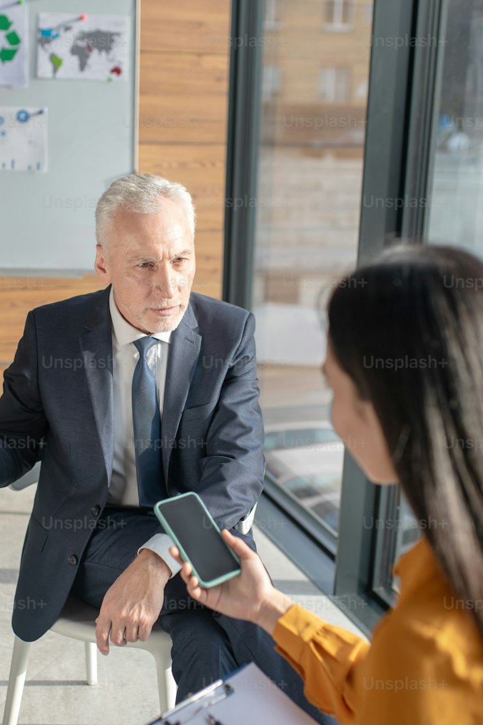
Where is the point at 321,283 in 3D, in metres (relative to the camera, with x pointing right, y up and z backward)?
(0.33, 0.33, -3.90)

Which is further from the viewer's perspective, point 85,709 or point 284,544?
point 284,544

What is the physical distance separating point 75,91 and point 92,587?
2365mm

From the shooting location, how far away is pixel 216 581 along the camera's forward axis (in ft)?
4.76

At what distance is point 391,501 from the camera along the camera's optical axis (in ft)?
9.90

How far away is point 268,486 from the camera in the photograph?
407cm

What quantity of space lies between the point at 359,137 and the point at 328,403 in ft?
3.67

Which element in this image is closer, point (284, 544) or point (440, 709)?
point (440, 709)

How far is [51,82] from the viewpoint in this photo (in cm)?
370

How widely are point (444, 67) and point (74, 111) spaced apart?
5.45 feet

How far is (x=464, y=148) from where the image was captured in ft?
8.28

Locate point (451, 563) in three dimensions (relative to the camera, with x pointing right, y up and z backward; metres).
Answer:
(0.21, -0.20, -0.94)

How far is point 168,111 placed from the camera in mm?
4035

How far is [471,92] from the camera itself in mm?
2494

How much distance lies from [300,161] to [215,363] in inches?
78.3

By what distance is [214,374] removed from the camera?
209 cm

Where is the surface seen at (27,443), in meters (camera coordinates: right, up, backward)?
(-0.48, -0.18, -2.09)

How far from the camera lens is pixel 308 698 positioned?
137 centimetres

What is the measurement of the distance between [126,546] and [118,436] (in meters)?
0.25

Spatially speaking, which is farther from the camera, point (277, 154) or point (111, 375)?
point (277, 154)

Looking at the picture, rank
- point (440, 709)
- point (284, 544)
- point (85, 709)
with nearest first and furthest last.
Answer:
1. point (440, 709)
2. point (85, 709)
3. point (284, 544)

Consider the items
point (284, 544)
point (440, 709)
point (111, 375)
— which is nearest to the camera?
point (440, 709)

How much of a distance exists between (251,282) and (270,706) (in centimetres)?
307
